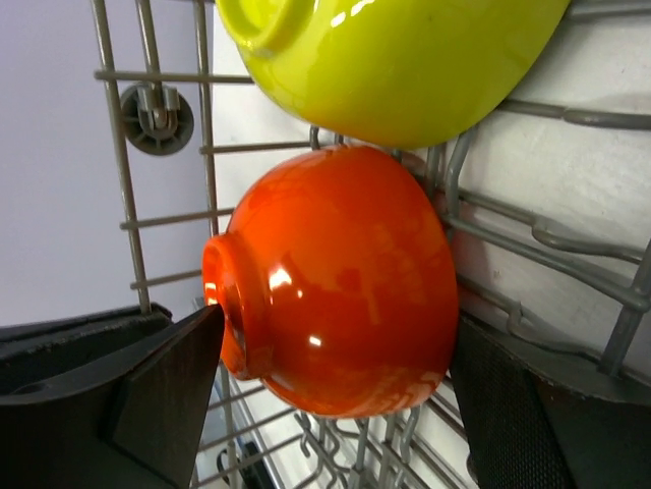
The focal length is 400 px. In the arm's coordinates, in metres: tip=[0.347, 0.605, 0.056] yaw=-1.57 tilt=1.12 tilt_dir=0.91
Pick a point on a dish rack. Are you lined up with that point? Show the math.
Dish rack: at (358, 460)
Where the gripper would land, going straight down: (395, 283)
Gap right in the image ≈ -0.016 m
Gap up in the image ≈ -0.102 m
Image right, in the arm's axes = (cos(yaw), sin(yaw)) = (cos(-1.57), sin(-1.57)) = (0.001, -1.000)
Image up, in the arm's axes = (-sin(yaw), cos(yaw)) = (1.000, 0.001)
Move = gap right × image right + gap up × image up = -0.016 × (0.001, -1.000) + (-0.102) × (1.000, 0.001) = (-0.102, 0.016) m
Goal = tip + move = (0.347, 0.605) + (-0.102, 0.016) = (0.245, 0.621) m
Distance to move = √((-0.102)² + 0.016²) = 0.103 m
Lined up (within 0.02 m)? 0.103 ≥ 0.02, so no
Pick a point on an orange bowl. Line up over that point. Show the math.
Orange bowl: at (329, 272)
Where the gripper would land, going straight down: (395, 283)
Gap right in the image ≈ 0.030 m (measured in the arm's xy plane; from this camera angle, the point appears left of the landing spot)
Gap up in the image ≈ 0.023 m
Image right, in the arm's axes = (cos(yaw), sin(yaw)) = (cos(-1.57), sin(-1.57)) = (0.001, -1.000)
Image up, in the arm's axes = (-sin(yaw), cos(yaw)) = (1.000, 0.001)
Move = gap right × image right + gap up × image up = 0.030 × (0.001, -1.000) + 0.023 × (1.000, 0.001) = (0.023, -0.030) m
Goal = tip + move = (0.347, 0.605) + (0.023, -0.030) = (0.370, 0.575) m
Distance to move = √(0.023² + (-0.030)²) = 0.038 m
Lined up before the move (within 0.02 m)? 0.038 ≥ 0.02, so no
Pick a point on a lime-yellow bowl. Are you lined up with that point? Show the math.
Lime-yellow bowl: at (397, 73)
Where the gripper would land, going straight down: (395, 283)
Gap right in the image ≈ 0.047 m
Gap up in the image ≈ 0.071 m
Image right, in the arm's axes = (cos(yaw), sin(yaw)) = (cos(-1.57), sin(-1.57)) = (0.001, -1.000)
Image up, in the arm's axes = (-sin(yaw), cos(yaw)) = (1.000, 0.001)
Move = gap right × image right + gap up × image up = 0.047 × (0.001, -1.000) + 0.071 × (1.000, 0.001) = (0.071, -0.047) m
Goal = tip + move = (0.347, 0.605) + (0.071, -0.047) = (0.418, 0.558) m
Distance to move = √(0.071² + (-0.047)²) = 0.085 m
Lined up (within 0.02 m)? 0.085 ≥ 0.02, so no
